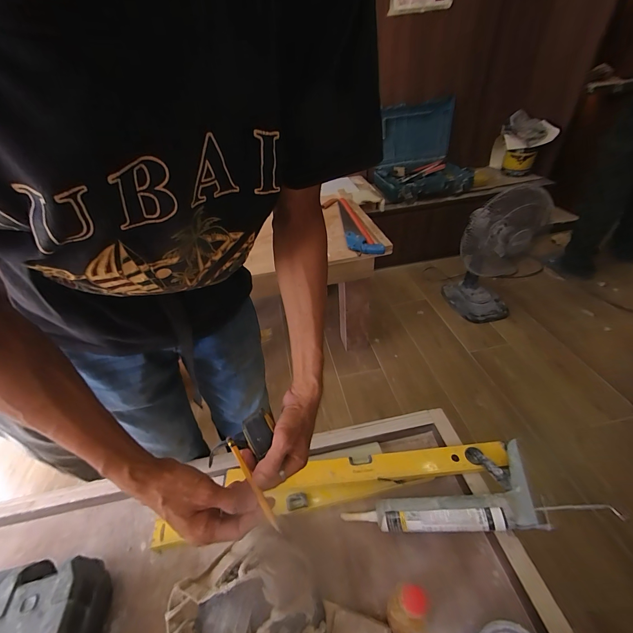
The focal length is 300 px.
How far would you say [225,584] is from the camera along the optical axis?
18.44 inches

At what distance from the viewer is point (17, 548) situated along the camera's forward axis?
63.6 cm

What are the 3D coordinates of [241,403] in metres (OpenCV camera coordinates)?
(-0.162, 0.183, 0.655)

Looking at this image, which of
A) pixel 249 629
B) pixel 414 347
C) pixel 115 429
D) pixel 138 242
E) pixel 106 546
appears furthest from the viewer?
pixel 414 347

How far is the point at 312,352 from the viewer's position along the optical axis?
0.40 metres

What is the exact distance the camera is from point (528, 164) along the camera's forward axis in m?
1.77

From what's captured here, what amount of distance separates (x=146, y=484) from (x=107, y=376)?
20.6 cm

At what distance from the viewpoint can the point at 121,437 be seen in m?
0.32

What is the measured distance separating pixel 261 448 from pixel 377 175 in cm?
179.9

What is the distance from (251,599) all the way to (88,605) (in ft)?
0.87

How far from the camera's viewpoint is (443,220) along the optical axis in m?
1.71

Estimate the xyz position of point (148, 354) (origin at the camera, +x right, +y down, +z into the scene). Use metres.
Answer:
(-0.256, 0.056, 0.452)

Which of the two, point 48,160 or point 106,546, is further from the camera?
point 106,546

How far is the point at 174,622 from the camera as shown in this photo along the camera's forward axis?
1.680 ft

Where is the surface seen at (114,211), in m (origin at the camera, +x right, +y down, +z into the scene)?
(-0.134, -0.070, 0.191)

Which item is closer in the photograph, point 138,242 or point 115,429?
point 138,242

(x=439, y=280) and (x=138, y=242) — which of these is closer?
(x=138, y=242)

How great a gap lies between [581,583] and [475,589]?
0.63m

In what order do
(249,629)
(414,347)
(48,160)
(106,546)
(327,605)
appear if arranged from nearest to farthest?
(48,160) < (249,629) < (327,605) < (106,546) < (414,347)

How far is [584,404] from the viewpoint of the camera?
4.069 ft

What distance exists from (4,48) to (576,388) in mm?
1736

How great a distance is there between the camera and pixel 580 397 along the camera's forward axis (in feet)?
4.14

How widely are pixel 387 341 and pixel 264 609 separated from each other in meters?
1.12
